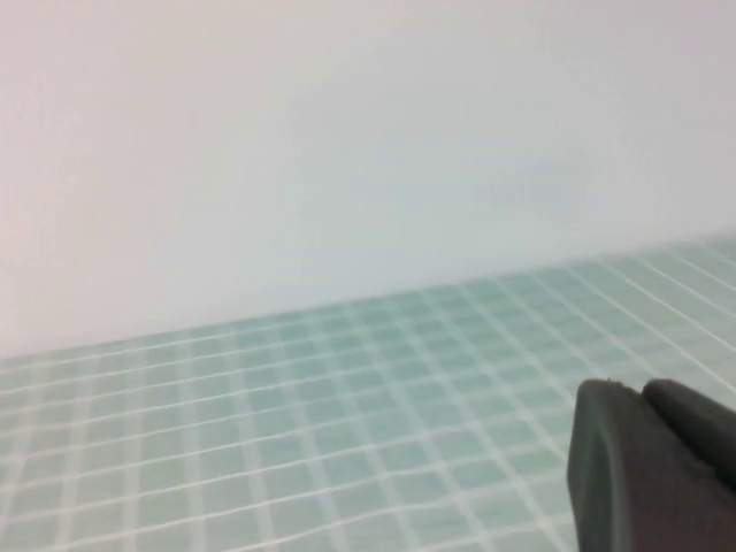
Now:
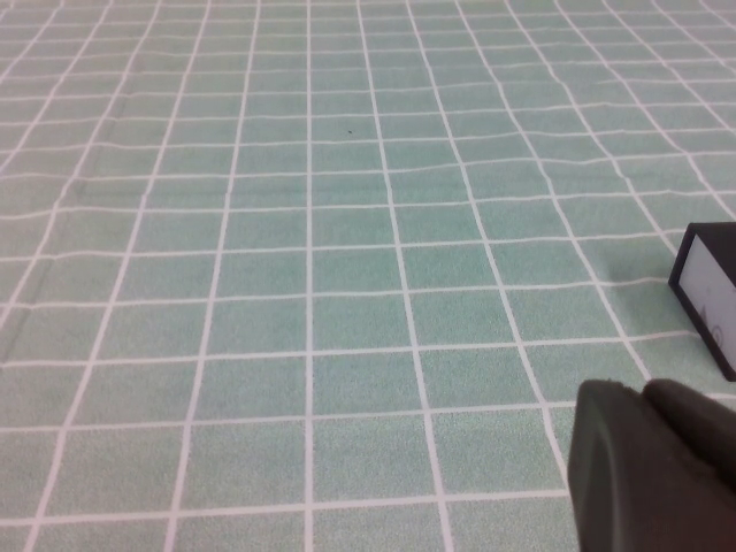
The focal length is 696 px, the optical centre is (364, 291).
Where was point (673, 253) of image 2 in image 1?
out of view
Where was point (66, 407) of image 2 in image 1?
out of view
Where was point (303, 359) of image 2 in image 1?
out of view
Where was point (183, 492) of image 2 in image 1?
out of view
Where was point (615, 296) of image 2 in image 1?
out of view
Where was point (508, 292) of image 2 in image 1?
out of view
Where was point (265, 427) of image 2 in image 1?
out of view
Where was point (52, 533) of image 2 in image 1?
out of view
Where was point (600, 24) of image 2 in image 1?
[430, 332]
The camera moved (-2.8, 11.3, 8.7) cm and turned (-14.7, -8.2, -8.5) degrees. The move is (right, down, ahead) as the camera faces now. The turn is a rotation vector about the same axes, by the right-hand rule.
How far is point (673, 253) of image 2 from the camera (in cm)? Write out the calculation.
In image 1: out of view, so can't triangulate
Estimated depth: about 36.5 cm
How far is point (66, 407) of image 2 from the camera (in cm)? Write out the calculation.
In image 1: out of view, so can't triangulate
Estimated depth: about 28.5 cm
